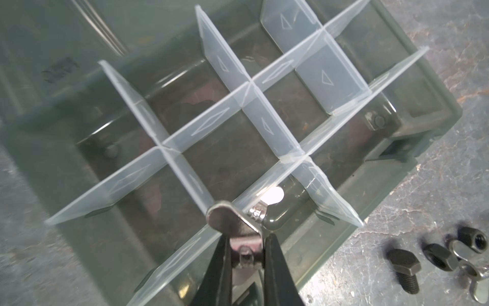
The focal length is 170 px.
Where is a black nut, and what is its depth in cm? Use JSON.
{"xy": [438, 255], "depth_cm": 16.8}
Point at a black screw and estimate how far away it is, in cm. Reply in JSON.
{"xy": [406, 265], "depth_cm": 15.8}
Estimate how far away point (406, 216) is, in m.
0.19
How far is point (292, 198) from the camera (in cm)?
16.7
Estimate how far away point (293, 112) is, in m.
0.18
